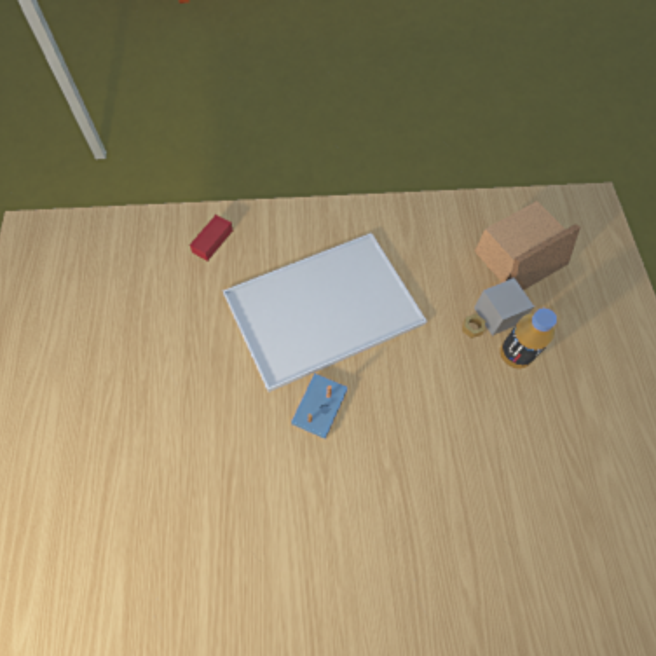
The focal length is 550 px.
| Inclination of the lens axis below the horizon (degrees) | 63 |
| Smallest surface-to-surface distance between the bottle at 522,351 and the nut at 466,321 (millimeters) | 34 |
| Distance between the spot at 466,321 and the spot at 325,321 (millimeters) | 227 |
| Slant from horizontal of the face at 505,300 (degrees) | 1 |
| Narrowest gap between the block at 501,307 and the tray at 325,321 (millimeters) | 89 |
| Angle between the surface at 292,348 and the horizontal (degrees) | 0 |
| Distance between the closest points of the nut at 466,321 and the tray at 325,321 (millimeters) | 60 |
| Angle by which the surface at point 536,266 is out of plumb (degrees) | 15 |
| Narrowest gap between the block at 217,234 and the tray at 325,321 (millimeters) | 73 |
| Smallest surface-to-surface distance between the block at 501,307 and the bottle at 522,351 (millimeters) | 16 |
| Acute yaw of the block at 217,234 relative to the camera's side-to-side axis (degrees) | 59 |
